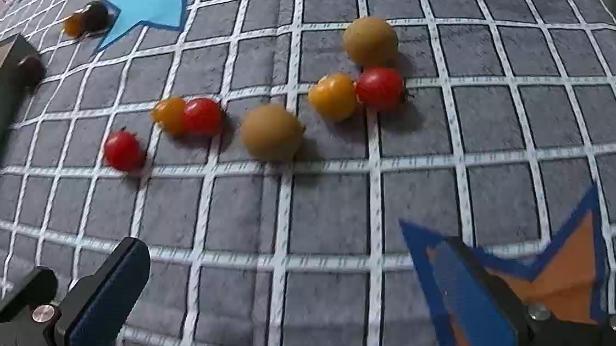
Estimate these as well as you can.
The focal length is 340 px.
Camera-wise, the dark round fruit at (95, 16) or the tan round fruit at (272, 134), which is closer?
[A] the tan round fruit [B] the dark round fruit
A

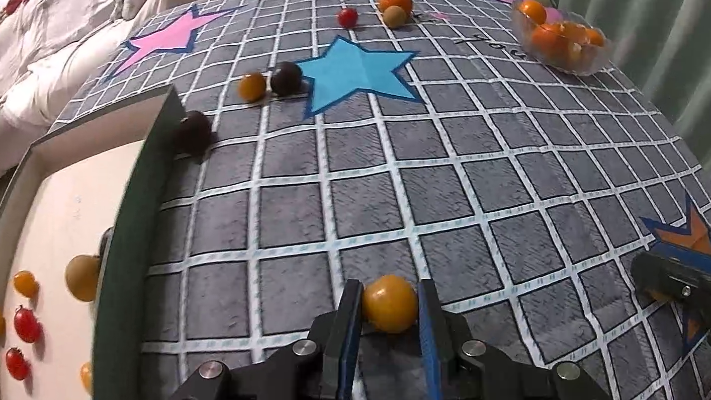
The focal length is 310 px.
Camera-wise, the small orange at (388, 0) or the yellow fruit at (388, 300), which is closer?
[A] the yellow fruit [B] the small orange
A

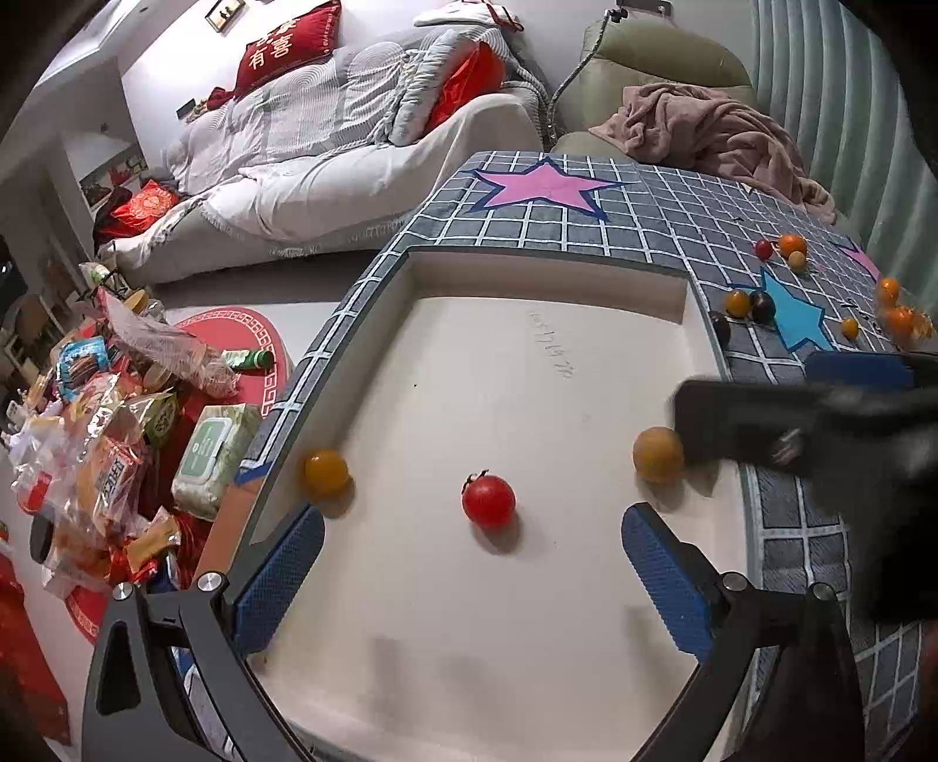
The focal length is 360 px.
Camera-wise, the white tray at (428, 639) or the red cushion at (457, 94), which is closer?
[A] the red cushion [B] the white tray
B

